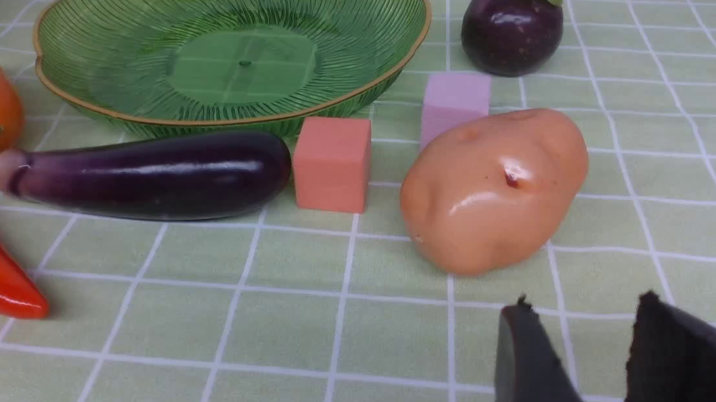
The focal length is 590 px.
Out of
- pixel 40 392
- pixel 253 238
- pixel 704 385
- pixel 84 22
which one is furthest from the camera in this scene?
pixel 84 22

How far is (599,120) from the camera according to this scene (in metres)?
0.348

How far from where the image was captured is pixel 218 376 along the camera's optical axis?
9.17 inches

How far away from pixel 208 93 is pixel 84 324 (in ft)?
0.562

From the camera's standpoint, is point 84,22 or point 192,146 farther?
point 84,22

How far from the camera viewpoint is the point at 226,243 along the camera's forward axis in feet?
0.928

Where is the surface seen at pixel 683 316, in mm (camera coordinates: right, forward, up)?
(55, 100, -20)

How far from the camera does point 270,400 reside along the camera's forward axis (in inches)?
8.86

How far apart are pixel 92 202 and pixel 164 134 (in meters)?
0.049

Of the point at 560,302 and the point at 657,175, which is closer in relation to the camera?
the point at 560,302

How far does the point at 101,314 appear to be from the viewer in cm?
25.6

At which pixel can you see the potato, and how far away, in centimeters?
(491,188), 23.0 centimeters

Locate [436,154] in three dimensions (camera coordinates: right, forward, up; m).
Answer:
(0.032, 0.245, 0.019)

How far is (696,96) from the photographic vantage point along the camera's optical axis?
1.194 feet

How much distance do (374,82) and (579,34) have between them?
0.190 meters

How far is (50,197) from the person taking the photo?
283mm

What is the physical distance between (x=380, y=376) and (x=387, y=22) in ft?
0.821

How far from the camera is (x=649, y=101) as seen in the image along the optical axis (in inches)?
14.19
